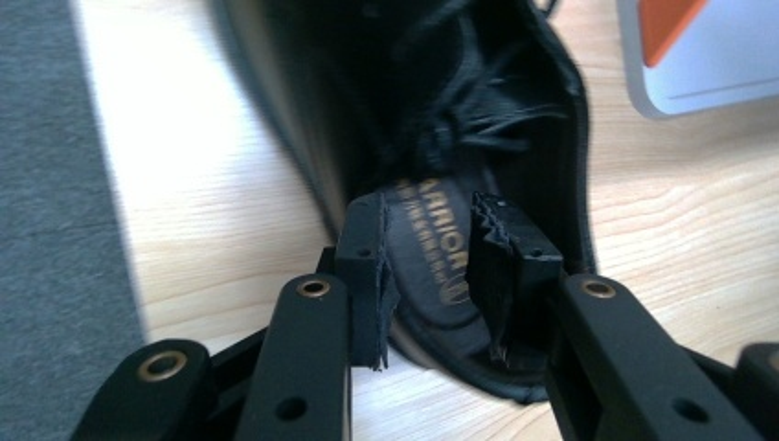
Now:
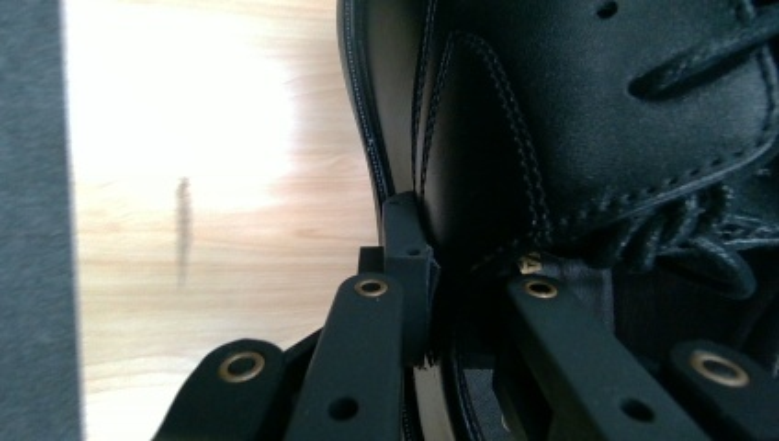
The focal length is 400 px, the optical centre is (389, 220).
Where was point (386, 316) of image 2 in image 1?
on the gripper
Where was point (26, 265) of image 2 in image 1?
[37, 268]
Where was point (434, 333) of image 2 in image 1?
moved
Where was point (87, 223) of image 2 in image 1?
[105, 54]
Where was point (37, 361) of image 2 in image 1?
[70, 376]
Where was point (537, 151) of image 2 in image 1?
moved
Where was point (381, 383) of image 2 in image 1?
on the gripper
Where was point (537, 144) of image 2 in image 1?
moved
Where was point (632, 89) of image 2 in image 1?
moved
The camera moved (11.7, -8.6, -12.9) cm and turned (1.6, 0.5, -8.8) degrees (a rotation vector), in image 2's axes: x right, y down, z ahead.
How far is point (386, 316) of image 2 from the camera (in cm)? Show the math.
Match in image 1: it moves with the camera, so can't triangulate
Depth by eye ≈ 6.9 cm
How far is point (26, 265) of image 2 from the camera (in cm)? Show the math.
Match in image 1: (37, 268)
Lens distortion: small
Corrected for the turn = (37, 268) rotated by (-1.6, -0.5, 8.8) degrees = (26, 224)
Shift in y = 224 - 265 = -41 px
Pixels from centre = 224 - 220 = 4 px
Depth = (focal length * move down - pixels from centre * move ahead) / shift = (400 * (-8.6) - 4 * (-12.9)) / (-41) = (-3440 - (-51.6)) / (-41) = -3388.4 / (-41) = 82.6 cm
